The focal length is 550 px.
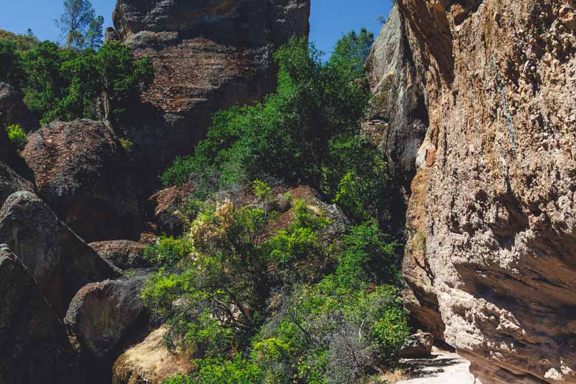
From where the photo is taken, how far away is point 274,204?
18.1 m

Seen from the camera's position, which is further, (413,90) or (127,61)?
(127,61)

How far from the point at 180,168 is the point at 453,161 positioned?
20285 mm

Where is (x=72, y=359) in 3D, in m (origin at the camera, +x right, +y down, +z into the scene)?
(-5.65, 4.37, 13.84)

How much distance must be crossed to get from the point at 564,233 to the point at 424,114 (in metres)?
12.0

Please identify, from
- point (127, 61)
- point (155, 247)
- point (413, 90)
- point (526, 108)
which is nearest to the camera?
point (526, 108)

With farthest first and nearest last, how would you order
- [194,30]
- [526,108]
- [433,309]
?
[194,30], [433,309], [526,108]

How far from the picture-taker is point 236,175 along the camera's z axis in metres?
20.4

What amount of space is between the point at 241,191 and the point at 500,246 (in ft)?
47.1

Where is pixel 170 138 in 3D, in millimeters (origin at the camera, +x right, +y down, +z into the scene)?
(-6349, -2871, 29354)

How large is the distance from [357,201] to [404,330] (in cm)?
748

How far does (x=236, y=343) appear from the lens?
13.3 meters

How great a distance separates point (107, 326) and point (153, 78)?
18279mm

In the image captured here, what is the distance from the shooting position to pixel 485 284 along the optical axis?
6559 mm

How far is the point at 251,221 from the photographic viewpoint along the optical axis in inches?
572

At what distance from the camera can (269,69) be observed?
3425 centimetres

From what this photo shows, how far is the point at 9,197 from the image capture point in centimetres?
1621

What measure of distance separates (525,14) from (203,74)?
29219mm

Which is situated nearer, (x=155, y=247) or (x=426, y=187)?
(x=426, y=187)

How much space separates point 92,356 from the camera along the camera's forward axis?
15078 millimetres

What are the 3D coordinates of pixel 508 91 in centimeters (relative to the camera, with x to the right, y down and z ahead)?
(189, -86, 493)

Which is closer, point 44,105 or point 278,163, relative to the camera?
point 278,163

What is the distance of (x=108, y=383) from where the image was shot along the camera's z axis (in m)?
14.8
